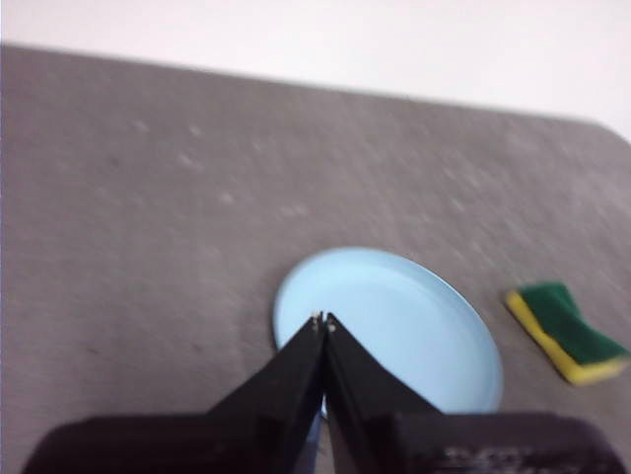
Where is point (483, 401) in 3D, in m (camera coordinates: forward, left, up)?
(0.362, -0.129, -0.132)

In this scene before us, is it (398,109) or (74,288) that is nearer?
(74,288)

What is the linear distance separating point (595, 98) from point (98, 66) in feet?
3.316

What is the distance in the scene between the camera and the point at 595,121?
1.059 meters

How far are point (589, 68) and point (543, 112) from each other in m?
0.118

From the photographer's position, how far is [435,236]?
0.554 metres

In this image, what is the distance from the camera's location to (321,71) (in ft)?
2.567

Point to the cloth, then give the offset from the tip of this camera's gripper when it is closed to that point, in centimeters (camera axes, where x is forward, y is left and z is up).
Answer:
(567, 331), offset (31.6, -23.7, -6.2)

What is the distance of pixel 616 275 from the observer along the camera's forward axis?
0.599 metres

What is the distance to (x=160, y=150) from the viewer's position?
0.530 metres

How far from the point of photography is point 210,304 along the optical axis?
0.386 meters

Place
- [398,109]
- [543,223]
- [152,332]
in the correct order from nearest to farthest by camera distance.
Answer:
[152,332]
[543,223]
[398,109]

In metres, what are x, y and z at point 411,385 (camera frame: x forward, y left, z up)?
(0.376, -0.074, -0.124)

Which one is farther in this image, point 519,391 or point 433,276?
point 433,276

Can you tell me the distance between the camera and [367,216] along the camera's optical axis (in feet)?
1.792

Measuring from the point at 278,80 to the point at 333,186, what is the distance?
0.969ft

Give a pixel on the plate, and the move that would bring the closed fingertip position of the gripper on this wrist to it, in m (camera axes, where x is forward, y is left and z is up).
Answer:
[394,331], offset (0.291, -0.065, -0.057)

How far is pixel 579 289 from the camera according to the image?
0.551 m

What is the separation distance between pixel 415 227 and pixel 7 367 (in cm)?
42.6
